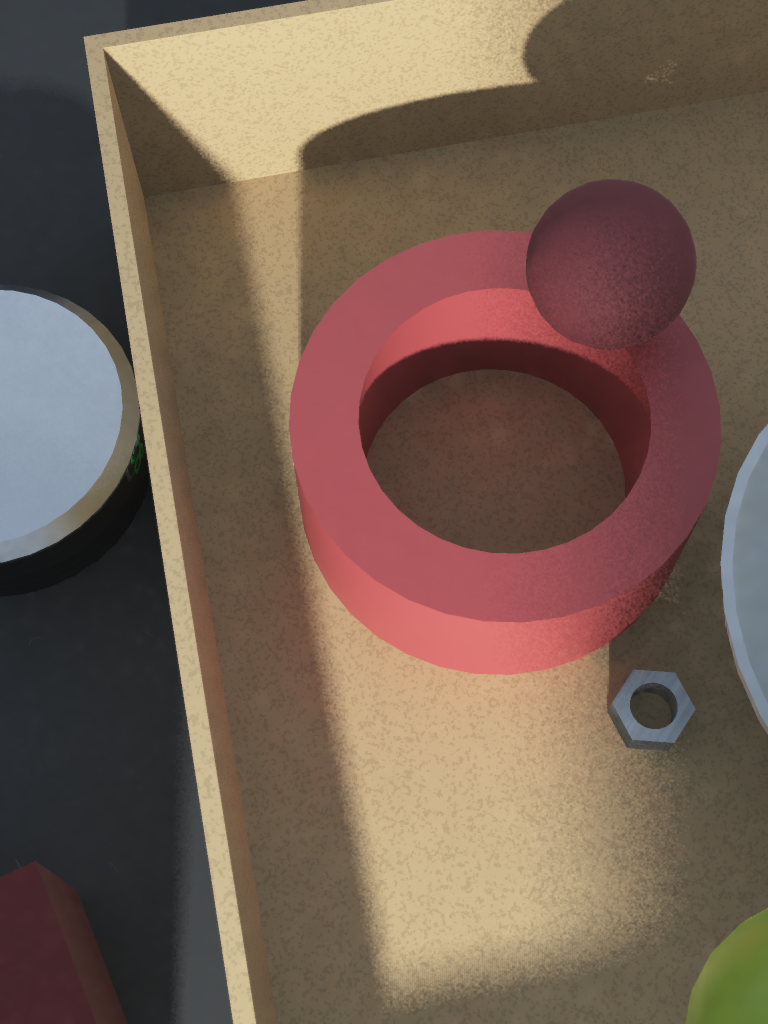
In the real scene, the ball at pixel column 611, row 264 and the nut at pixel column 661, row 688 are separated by 12cm, point to point.
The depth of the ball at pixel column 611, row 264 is 37cm.
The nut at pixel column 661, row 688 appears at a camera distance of 41cm.
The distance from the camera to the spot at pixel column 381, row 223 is 48cm.
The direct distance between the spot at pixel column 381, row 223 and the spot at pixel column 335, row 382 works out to 9cm.
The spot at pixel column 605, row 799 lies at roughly 41cm from the camera.
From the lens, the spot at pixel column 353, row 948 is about 40cm away.
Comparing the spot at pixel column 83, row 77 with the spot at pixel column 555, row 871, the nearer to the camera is the spot at pixel column 555, row 871.
